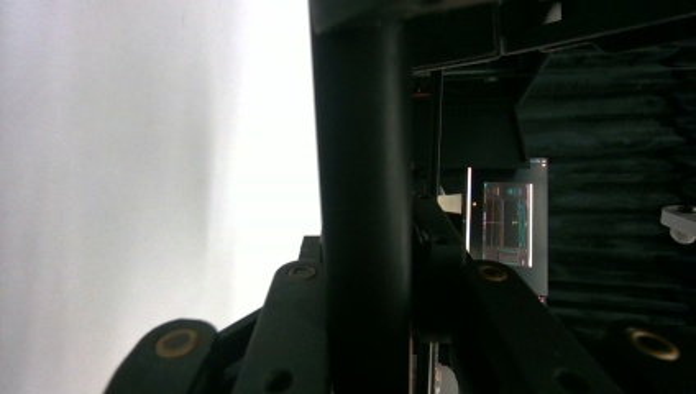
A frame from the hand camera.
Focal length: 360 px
The vector from the lit monitor at (506, 224) to point (452, 46) has a length of 170.5 cm.
Of point (284, 184) and the lit monitor at (506, 224), the one sitting further away is the lit monitor at (506, 224).
The distance from point (284, 184) to point (56, 127) is 17.7 cm.
The depth of point (560, 270) is 226.2 cm.
The camera is separated from point (568, 256) by 225.3 cm.
Measured from the camera, point (613, 229) is 221.3 cm away.
Point (56, 127) appears at a camera distance of 11.8 cm.
